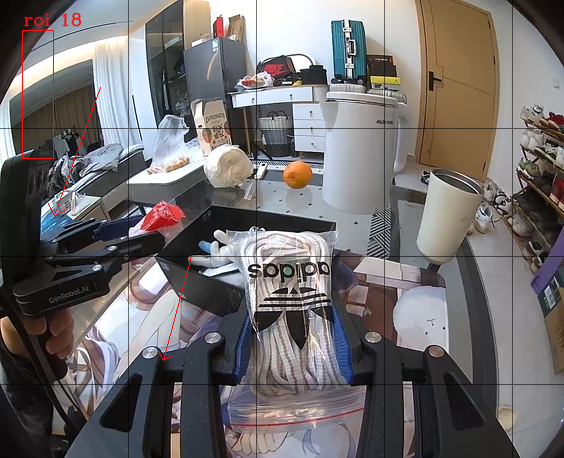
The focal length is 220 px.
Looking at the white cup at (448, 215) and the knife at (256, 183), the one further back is the knife.
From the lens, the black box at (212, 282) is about 0.184 m away.
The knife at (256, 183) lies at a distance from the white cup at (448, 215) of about 0.435 m.
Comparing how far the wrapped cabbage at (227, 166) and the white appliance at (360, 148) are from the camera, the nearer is the white appliance.
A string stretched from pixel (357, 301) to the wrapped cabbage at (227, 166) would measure 0.435 m.
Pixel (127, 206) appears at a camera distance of 1.498 m.
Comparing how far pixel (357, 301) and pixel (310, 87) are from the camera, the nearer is pixel (357, 301).
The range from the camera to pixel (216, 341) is 0.075 m.
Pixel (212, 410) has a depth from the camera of 0.046 m.
